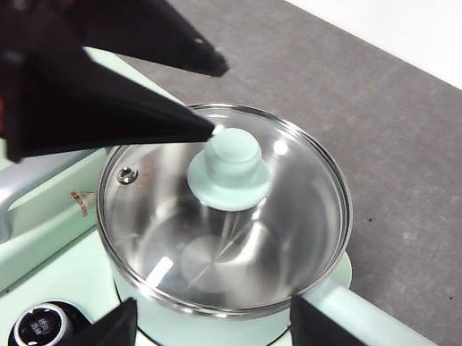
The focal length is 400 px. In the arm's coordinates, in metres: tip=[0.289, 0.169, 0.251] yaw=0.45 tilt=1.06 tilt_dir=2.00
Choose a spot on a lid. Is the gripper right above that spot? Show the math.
Lid: at (225, 210)
Where the gripper would land: below the picture
Offset right in the picture ≈ 0.008 m
Offset up in the picture ≈ 0.097 m
Picture right, in the arm's axes = (cos(yaw), sin(yaw)) = (cos(0.45), sin(0.45)) = (0.900, 0.435)
Picture up, in the arm's axes = (-sin(yaw), cos(yaw)) = (-0.435, 0.900)
Move = offset right · picture right + offset up · picture up = 0.008 · (0.900, 0.435) + 0.097 · (-0.435, 0.900) = (-0.035, 0.091) m
Goal = tip + move = (0.289, 0.169) + (-0.035, 0.091) = (0.254, 0.260) m
Length of the move = √((-0.035)² + 0.091²) = 0.097 m
Lined up (within 0.02 m)? 0.097 ≥ 0.02, so no
